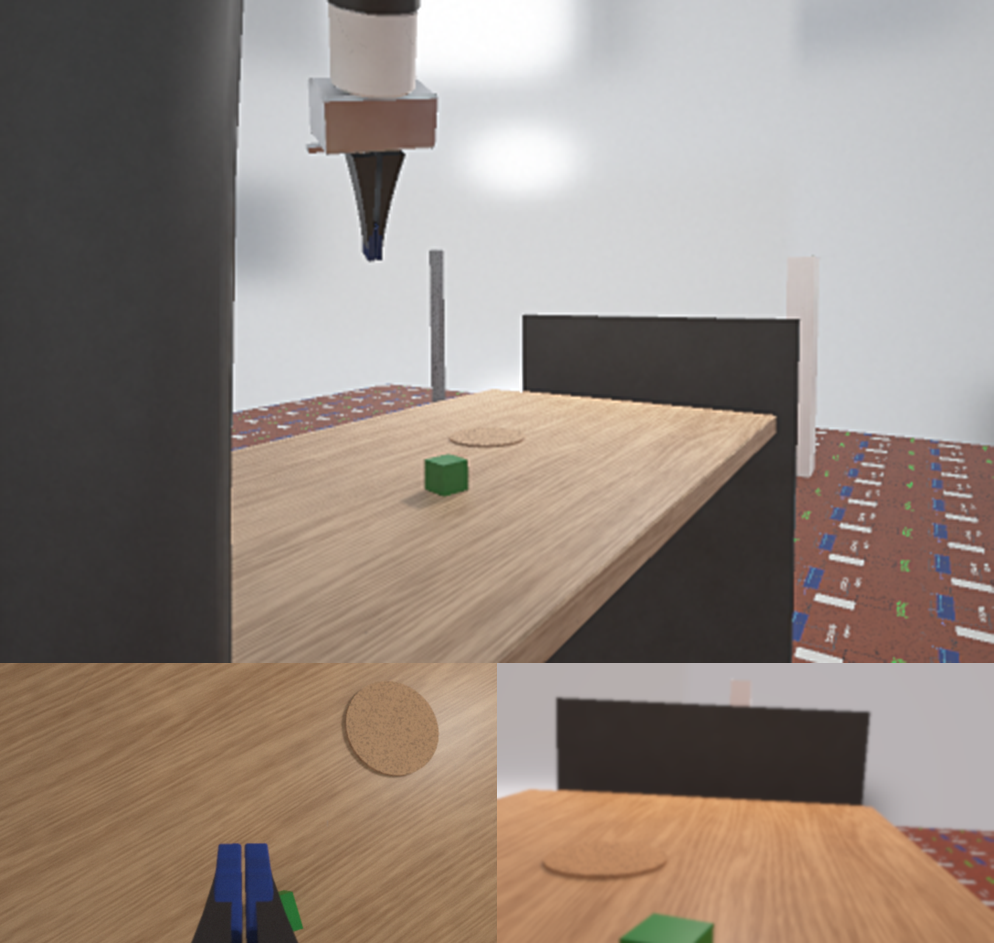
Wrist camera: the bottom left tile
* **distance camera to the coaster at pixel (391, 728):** 41 centimetres.
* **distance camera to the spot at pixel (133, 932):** 34 centimetres.
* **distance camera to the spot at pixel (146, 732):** 37 centimetres.
